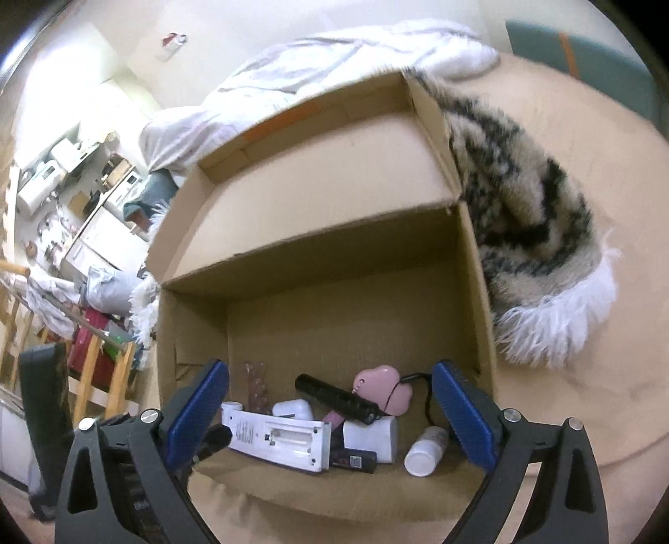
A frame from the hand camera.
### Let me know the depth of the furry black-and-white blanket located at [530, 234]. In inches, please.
7.3 inches

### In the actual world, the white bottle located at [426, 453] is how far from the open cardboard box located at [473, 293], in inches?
4.6 inches

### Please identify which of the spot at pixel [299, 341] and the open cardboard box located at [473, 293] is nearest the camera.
the open cardboard box located at [473, 293]

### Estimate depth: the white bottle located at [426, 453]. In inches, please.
5.8 inches

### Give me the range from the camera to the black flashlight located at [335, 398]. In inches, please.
7.9 inches

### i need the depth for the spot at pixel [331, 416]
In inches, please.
8.0 inches

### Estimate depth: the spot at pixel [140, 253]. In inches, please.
82.2 inches

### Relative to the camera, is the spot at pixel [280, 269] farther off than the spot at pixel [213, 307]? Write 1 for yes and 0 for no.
0

